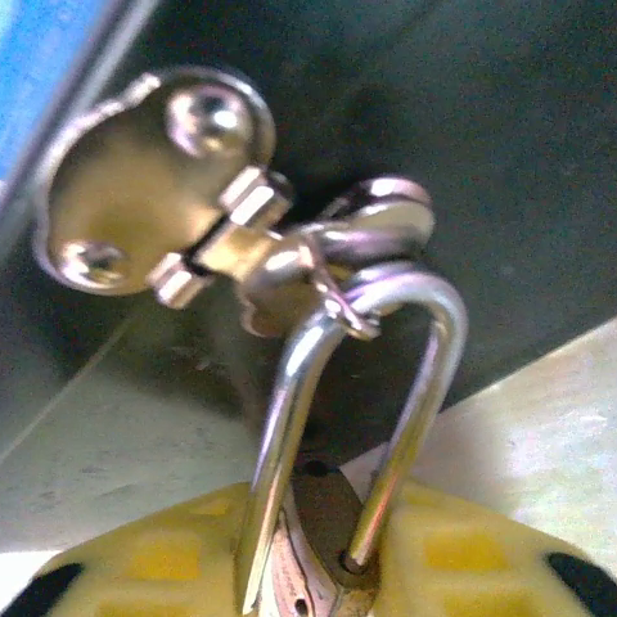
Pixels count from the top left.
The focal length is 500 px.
Prompt: Looking at the image, how far left or right of the fingertips is the silver shackle at pixel (383, 288)? (Unit: centimetres) Reply in plain English.
Response: My estimate is 0.8 cm to the right.

